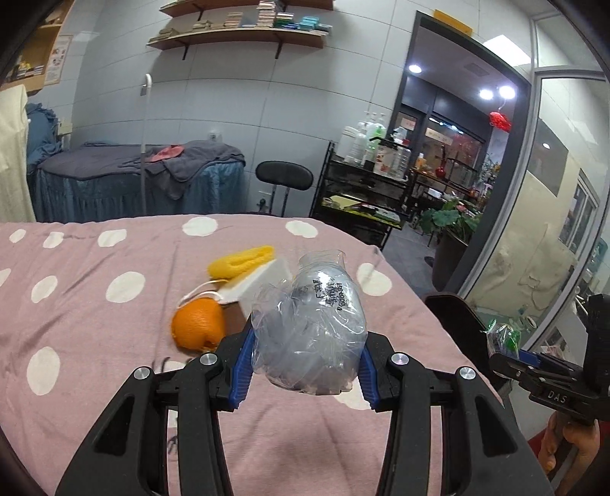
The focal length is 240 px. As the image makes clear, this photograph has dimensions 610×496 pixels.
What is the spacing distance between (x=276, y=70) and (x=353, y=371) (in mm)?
1498

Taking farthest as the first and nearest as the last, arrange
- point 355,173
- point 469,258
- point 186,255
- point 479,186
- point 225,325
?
point 479,186
point 469,258
point 355,173
point 186,255
point 225,325

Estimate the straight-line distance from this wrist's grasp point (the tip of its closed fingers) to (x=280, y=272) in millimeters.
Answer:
114

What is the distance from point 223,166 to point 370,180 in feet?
2.099

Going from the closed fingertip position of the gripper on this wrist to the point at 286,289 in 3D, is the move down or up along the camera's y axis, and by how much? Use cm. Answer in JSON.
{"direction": "up", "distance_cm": 2.0}

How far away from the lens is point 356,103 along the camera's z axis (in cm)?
110.2

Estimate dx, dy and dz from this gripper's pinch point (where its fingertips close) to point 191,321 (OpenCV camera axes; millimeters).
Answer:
(-111, 29, 73)

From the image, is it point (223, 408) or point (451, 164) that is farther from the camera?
point (451, 164)

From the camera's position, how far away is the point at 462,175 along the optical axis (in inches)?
144.45

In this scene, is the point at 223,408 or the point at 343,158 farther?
the point at 343,158

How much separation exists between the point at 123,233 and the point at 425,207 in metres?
4.176

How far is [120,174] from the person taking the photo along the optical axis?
2.273ft

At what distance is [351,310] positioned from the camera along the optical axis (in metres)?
0.096

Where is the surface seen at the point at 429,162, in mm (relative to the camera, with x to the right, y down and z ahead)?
(2379, -1802, 3810)

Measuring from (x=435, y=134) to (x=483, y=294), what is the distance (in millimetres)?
3478

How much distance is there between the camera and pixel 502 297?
5.015 ft

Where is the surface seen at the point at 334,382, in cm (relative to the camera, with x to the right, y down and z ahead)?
(1.2, 5.2, 8.7)

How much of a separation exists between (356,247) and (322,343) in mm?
382

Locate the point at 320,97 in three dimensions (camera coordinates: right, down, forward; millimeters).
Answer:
(85, -903, 1112)

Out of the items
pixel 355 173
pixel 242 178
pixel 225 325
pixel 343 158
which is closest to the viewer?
pixel 225 325

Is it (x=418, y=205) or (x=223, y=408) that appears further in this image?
(x=418, y=205)

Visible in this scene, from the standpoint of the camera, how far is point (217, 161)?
0.919 meters

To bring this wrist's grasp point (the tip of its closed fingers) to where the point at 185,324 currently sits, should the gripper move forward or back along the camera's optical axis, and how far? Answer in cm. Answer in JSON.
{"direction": "forward", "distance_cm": 7.0}

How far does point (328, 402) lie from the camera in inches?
8.24

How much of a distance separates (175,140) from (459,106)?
15.656 ft

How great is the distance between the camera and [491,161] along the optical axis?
10.604 ft

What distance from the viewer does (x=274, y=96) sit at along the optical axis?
1.133 metres
